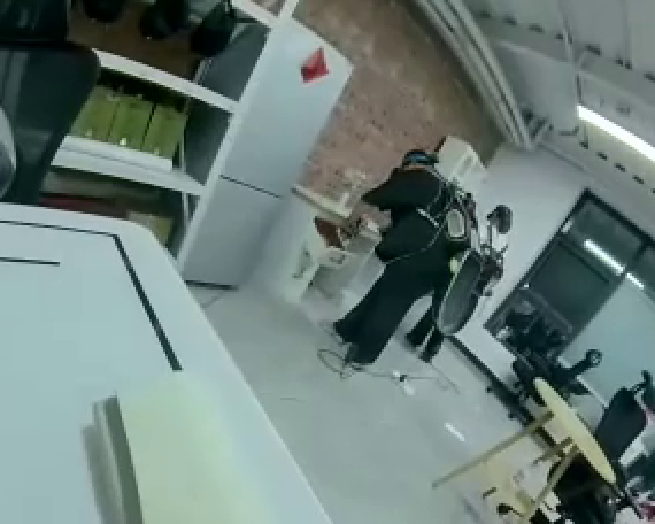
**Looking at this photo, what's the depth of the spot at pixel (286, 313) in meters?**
Around 2.57 m.

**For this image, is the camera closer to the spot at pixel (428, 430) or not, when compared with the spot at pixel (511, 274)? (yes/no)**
Yes.

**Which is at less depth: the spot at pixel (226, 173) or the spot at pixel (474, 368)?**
The spot at pixel (226, 173).

